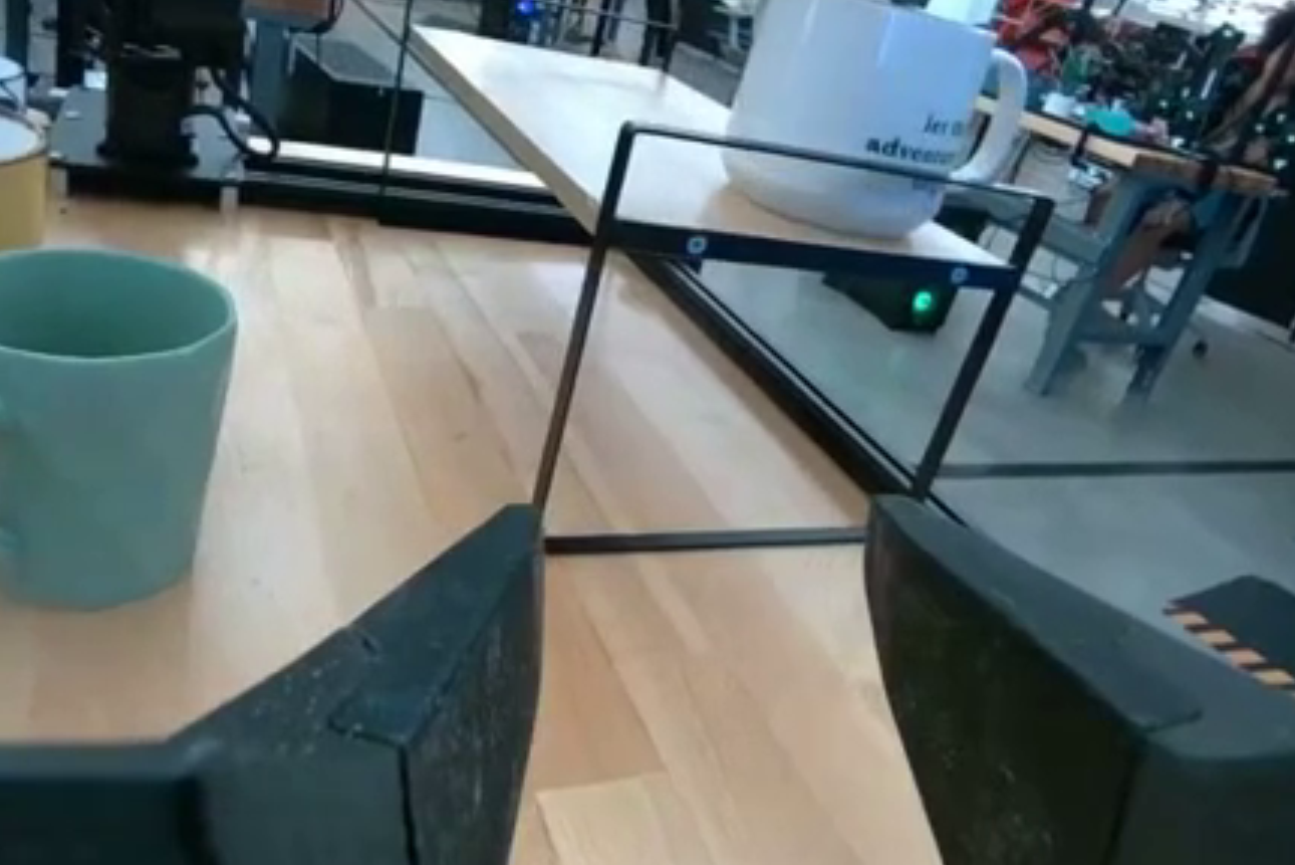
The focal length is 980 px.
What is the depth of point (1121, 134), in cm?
336.0
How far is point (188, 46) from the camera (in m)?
0.646
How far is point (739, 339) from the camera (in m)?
0.627
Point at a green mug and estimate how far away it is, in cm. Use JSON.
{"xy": [73, 378], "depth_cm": 26.2}
